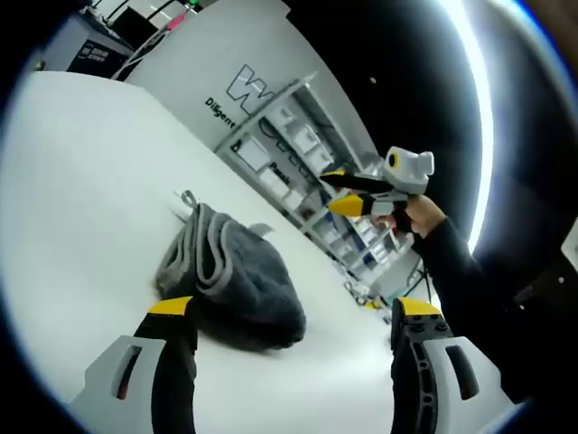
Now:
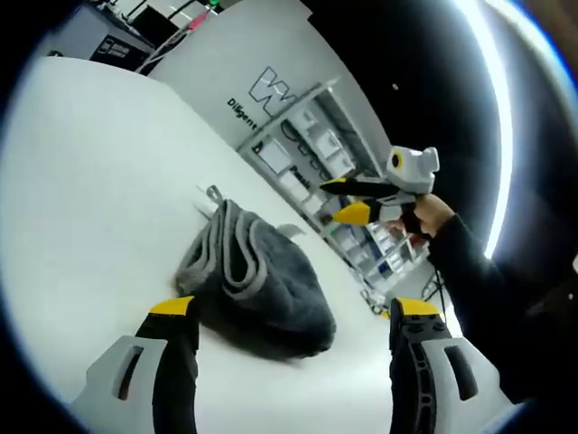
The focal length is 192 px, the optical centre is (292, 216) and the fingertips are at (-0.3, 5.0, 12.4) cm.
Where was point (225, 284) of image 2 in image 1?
[198, 282]
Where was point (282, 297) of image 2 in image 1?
[248, 291]
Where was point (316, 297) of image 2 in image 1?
[285, 290]
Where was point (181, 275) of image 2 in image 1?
[161, 275]
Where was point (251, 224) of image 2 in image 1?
[223, 225]
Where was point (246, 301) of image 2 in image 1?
[216, 296]
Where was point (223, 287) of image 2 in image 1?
[196, 285]
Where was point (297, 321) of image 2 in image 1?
[265, 313]
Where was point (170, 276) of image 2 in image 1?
[151, 277]
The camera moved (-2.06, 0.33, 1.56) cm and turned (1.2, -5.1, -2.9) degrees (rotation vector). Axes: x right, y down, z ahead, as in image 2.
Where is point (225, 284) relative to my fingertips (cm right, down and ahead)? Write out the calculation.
Same point in image 1: (198, 282)
Lens distortion: too large to triangulate
Estimated depth ≈ 14.9 cm
Right of the camera ≈ -5.7 cm
Down from the camera ≈ 5.8 cm
From the fingertips = (right, down, depth) − fingertips = (-5.7, 5.8, 14.9) − (-0.3, 5.0, 12.4) = (-5.4, 0.8, 2.5) cm
If I closed now, would that point be between the fingertips? no
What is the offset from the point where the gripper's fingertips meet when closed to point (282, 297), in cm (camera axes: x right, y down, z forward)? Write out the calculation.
Same point in image 1: (248, 291)
Lens distortion: too large to triangulate
Estimated depth ≈ 15.0 cm
Right of the camera ≈ -0.9 cm
Down from the camera ≈ 6.7 cm
From the fingertips = (right, down, depth) − fingertips = (-0.9, 6.7, 15.0) − (-0.3, 5.0, 12.4) = (-0.6, 1.7, 2.6) cm
If I closed now, would that point be between the fingertips? no
